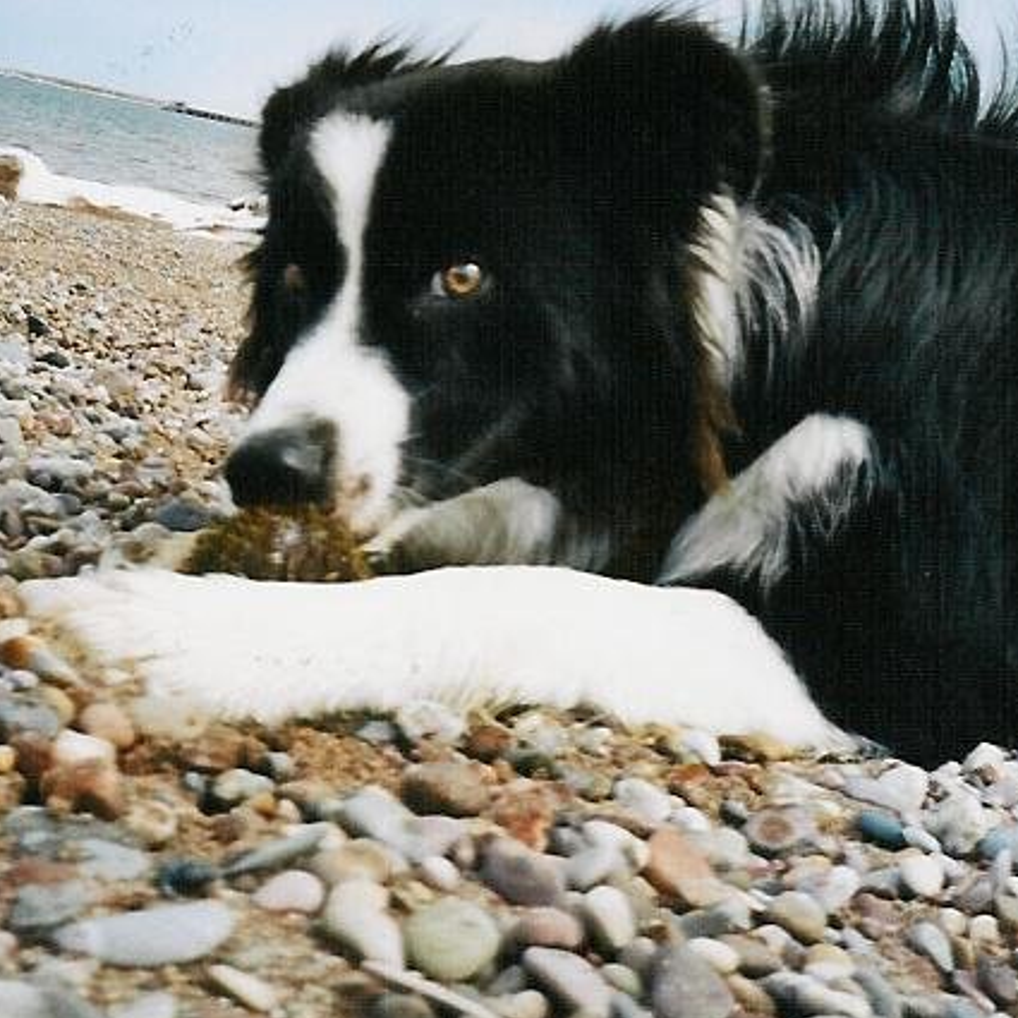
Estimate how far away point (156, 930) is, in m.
0.363
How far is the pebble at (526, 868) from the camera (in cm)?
41.8
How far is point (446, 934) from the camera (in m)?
0.383
